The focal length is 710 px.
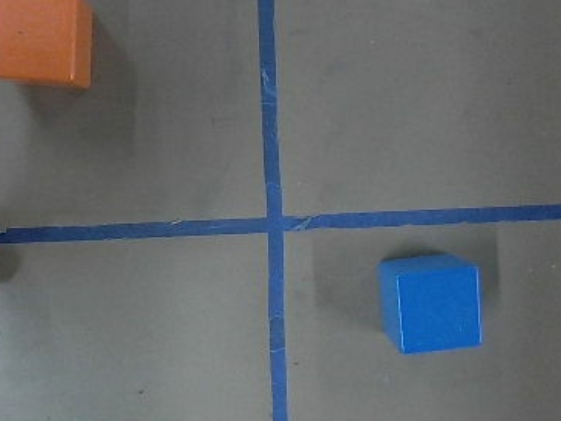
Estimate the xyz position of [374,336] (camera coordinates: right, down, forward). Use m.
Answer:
(0.063, 0.084, 0.473)

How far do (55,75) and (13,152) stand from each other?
0.251 feet

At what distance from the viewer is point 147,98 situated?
0.45 metres

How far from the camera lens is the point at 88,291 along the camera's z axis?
1.501 ft

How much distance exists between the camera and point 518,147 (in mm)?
469

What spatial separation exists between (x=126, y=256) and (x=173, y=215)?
4.2cm

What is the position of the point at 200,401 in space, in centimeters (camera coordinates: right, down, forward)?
(-5.4, 12.9, 46.9)

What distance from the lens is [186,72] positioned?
17.71 inches

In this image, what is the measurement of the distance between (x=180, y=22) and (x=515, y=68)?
0.700 ft

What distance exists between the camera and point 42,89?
0.44 meters

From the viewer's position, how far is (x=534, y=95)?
0.47 metres

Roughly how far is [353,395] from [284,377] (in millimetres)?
48

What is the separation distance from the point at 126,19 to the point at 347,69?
14.2 centimetres

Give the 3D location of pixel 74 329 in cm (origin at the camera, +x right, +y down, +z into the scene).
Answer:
(-13.7, 7.9, 45.9)

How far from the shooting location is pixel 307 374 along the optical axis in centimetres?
47.2

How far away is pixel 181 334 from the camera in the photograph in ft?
1.52

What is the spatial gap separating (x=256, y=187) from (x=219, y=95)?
63mm

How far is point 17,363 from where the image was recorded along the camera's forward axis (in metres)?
0.46
